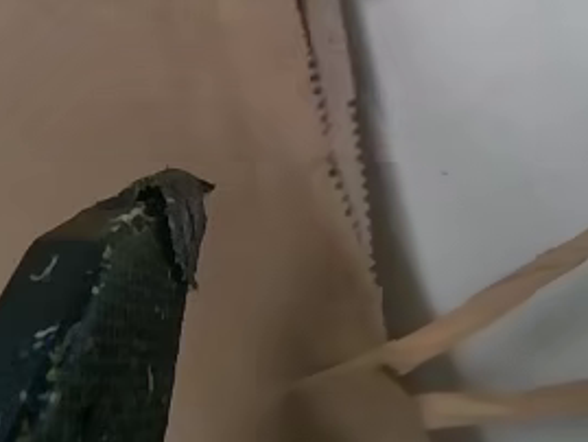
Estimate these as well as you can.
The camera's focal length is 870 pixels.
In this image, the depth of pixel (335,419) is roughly 11.5 centimeters.
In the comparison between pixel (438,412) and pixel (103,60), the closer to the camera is pixel (438,412).
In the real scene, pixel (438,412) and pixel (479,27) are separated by 5.7 centimeters, point to point.
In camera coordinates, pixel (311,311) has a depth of 12.2 centimeters.
